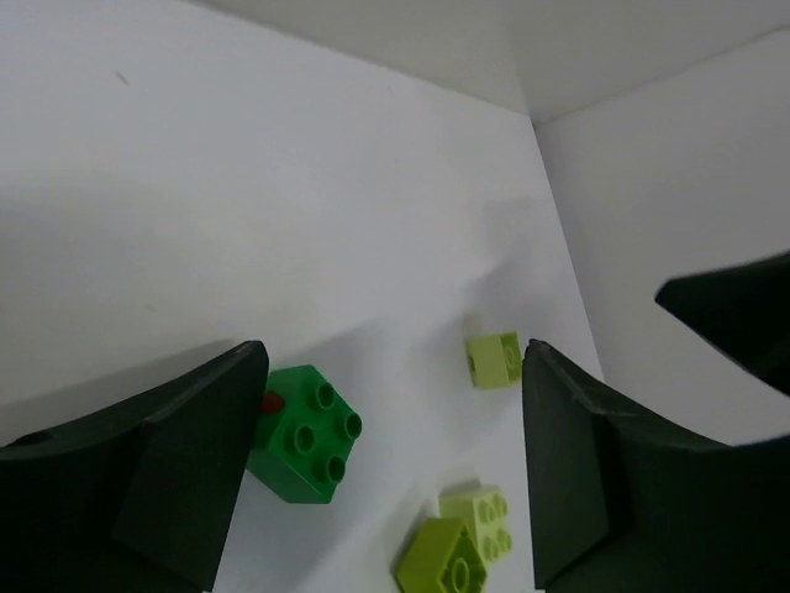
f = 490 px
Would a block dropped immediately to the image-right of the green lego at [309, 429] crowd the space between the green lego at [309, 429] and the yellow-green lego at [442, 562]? yes
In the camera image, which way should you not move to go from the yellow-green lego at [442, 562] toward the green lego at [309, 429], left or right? right
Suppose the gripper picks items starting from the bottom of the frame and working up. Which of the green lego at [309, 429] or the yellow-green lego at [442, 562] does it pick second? the green lego
